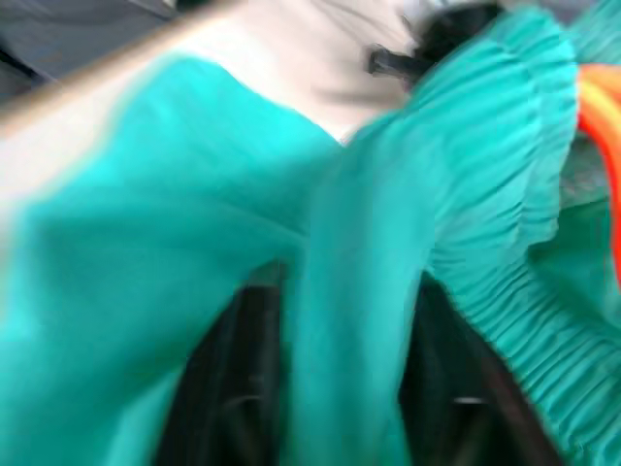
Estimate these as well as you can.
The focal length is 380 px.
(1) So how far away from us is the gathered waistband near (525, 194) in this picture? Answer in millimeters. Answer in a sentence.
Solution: Along the camera's viewing axis, the gathered waistband near (525, 194) is 91 mm out.
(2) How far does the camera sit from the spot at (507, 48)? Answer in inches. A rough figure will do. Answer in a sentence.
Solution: The distance from the camera to the spot at (507, 48) is 3 in.
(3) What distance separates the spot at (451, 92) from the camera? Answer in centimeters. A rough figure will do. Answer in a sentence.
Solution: The depth of the spot at (451, 92) is 8 cm.
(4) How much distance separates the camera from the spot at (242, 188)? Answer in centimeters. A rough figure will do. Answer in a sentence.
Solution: The estimated depth of the spot at (242, 188) from the camera is 13 cm.
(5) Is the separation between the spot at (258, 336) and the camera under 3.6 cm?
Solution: No
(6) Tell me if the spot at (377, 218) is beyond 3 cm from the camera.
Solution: Yes
